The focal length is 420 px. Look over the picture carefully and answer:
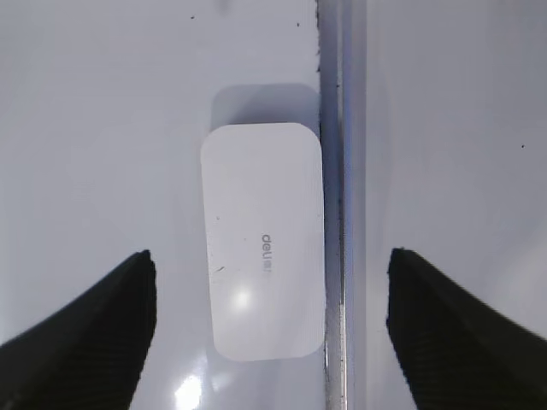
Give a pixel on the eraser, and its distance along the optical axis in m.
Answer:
(263, 240), 0.240 m

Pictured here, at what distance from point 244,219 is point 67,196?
0.104m

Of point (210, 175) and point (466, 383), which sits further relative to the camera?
point (210, 175)

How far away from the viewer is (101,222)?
0.813ft

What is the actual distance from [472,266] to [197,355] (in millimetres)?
184

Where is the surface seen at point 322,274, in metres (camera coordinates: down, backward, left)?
(0.050, -0.248, -0.028)

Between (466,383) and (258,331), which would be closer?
(466,383)

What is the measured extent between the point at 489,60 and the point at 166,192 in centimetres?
20.3

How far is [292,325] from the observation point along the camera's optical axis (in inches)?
10.01

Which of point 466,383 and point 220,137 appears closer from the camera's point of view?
point 466,383

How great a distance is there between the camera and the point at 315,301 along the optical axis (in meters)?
0.252

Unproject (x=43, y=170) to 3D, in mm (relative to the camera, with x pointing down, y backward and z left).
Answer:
(-11, -240, 132)

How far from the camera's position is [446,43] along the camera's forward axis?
0.242 m

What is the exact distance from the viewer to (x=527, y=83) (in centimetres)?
25.0

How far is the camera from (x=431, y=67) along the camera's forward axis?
24.4 cm

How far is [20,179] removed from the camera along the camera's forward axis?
241mm

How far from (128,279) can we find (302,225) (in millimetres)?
149

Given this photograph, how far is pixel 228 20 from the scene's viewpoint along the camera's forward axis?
0.232 metres
